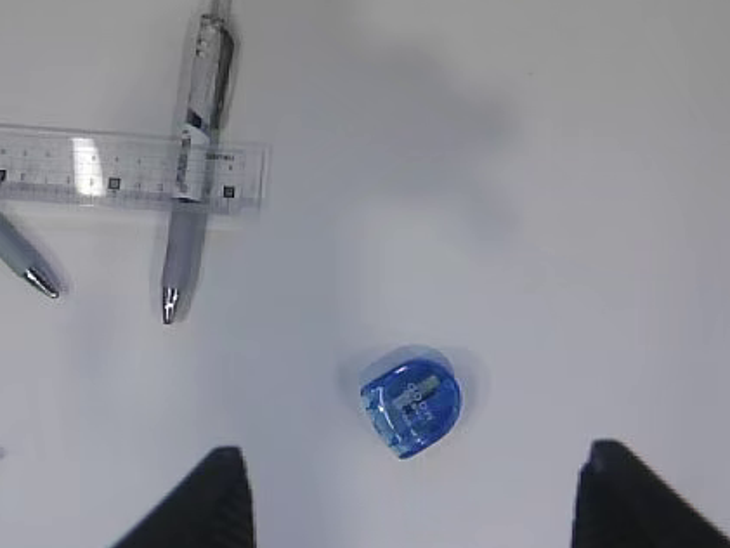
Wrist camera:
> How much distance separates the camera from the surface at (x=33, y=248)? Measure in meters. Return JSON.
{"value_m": 0.395}
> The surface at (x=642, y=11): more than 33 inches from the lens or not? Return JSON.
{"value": false}
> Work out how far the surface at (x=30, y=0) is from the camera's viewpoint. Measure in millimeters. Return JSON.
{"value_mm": 404}
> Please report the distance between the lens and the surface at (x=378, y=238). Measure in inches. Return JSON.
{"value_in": 15.1}
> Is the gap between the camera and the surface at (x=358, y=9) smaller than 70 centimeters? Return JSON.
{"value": true}
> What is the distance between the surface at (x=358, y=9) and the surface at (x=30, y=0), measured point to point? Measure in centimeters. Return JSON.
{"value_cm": 15.0}
